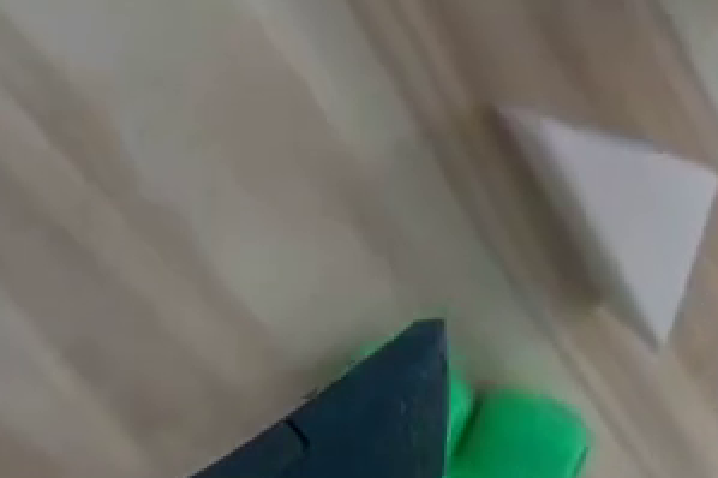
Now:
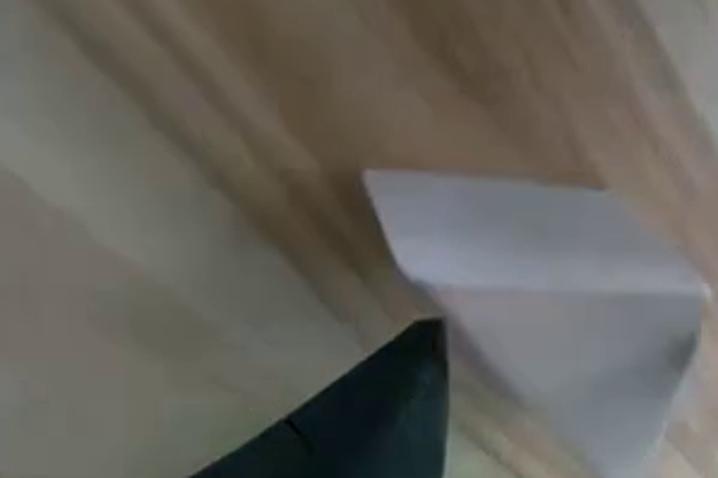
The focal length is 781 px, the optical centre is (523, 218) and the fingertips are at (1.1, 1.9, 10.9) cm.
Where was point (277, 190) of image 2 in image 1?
[444, 118]
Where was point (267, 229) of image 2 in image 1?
[433, 141]
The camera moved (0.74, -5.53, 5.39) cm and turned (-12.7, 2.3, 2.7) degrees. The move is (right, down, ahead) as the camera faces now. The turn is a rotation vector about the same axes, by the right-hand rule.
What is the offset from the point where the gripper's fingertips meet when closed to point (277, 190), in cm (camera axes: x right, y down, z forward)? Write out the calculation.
Match in image 1: (444, 118)
Lens distortion: small
Without the rotation = (444, 118) rotated by (12.7, -2.3, -2.7) degrees = (398, -62)
Disparity in y = -62 − 190 = -252 px
Pixels from centre = -62 − 218 = -280 px
Depth = (focal length × move down − pixels from centre × move ahead) / disparity = (781 × (-5.53) − (-280) × 5.39) / (-252) = (-4318.93 − (-1509.2)) / (-252) = -2809.73 / (-252) = 11.1 cm
Right of the camera = (x − centre x) × depth / focal length = (277 − 523) × 11.1 / 781 = -3.5 cm
Down from the camera = (y − centre y) × depth / focal length = (190 − 218) × 11.1 / 781 = -0.4 cm
From the fingertips = (right, down, depth) − fingertips = (-3.5, -0.4, 11.1) − (1.1, 1.9, 10.9) = (-4.6, -2.3, 0.2) cm
Would the fingertips close on that exact spot? no
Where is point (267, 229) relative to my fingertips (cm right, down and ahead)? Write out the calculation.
Match in image 1: (433, 141)
Lens distortion: small
Without the rotation = (433, 141) rotated by (12.7, -2.3, -2.7) degrees = (388, -36)
Disparity in y = -36 − 229 = -265 px
Pixels from centre = -36 − 218 = -254 px
Depth = (focal length × move down − pixels from centre × move ahead) / disparity = (781 × (-5.53) − (-254) × 5.39) / (-265) = (-4318.93 − (-1369.06)) / (-265) = -2949.87 / (-265) = 11.1 cm
Right of the camera = (x − centre x) × depth / focal length = (267 − 523) × 11.1 / 781 = -3.6 cm
Down from the camera = (y − centre y) × depth / focal length = (229 − 218) × 11.1 / 781 = 0.2 cm
From the fingertips = (right, down, depth) − fingertips = (-3.6, 0.2, 11.1) − (1.1, 1.9, 10.9) = (-4.7, -1.7, 0.2) cm
Would the fingertips close on that exact spot? maybe
